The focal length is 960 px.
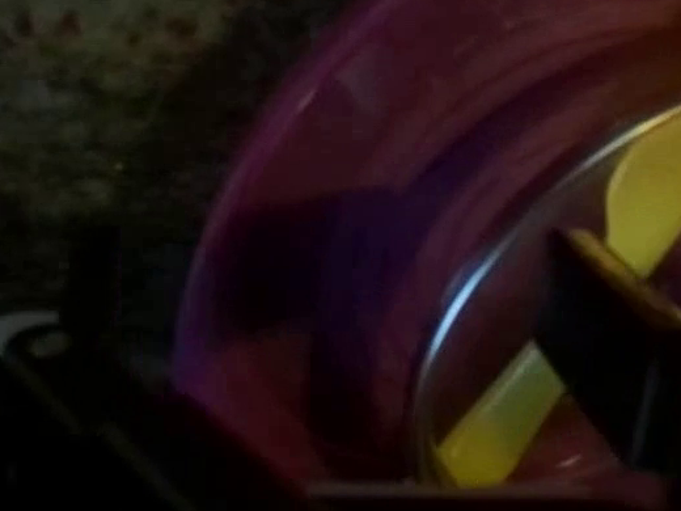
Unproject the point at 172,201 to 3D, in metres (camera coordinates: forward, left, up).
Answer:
(0.186, 0.033, 0.011)

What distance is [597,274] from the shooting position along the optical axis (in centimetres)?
15.3

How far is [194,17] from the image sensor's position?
0.536 ft

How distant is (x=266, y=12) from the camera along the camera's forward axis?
0.551 ft

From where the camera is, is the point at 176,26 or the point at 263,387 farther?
the point at 263,387

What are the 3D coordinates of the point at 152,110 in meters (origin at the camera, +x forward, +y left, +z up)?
(0.172, 0.034, 0.026)

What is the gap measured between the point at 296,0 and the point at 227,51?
0.050 ft

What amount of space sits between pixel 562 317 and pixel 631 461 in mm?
27

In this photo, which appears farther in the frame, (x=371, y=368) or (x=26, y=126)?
(x=371, y=368)

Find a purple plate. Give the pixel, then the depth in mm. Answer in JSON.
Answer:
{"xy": [341, 136], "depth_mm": 174}

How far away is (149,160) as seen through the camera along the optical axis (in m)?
0.179

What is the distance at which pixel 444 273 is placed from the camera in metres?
0.186

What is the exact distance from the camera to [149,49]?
16.4cm

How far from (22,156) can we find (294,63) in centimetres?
5.3

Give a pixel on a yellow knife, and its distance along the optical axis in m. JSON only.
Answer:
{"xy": [679, 174], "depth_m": 0.178}

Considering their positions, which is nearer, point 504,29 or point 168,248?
point 504,29

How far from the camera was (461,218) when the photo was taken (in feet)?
0.599

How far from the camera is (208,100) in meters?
0.175

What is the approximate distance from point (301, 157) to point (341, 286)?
0.027 metres
